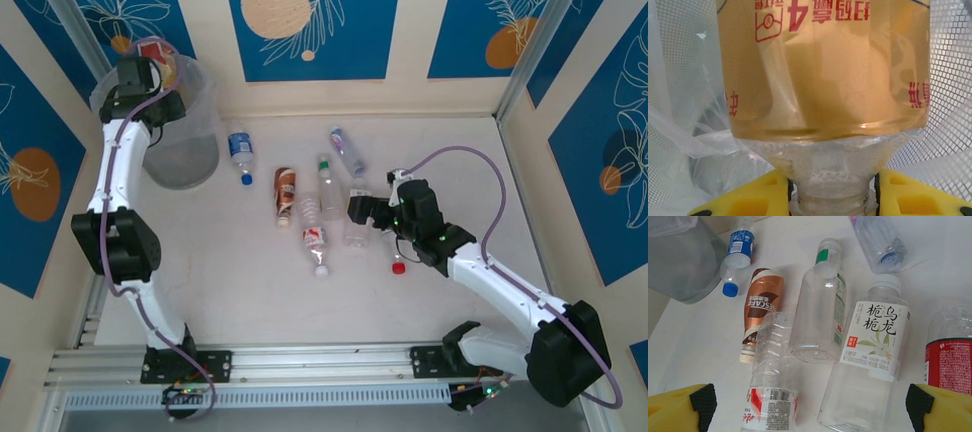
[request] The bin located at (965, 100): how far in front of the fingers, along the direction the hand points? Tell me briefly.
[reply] Something like 0.050 m.
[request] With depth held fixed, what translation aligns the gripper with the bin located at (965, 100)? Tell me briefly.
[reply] Adjust 0.073 m right and 0.011 m up.
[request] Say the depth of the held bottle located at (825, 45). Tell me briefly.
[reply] The camera is 0.062 m from the held bottle located at (825, 45).
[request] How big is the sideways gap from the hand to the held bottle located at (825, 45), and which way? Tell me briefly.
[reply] My estimate is 0.003 m left.
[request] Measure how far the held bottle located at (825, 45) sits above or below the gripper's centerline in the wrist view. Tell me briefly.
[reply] Moving 0.056 m up aligns it.
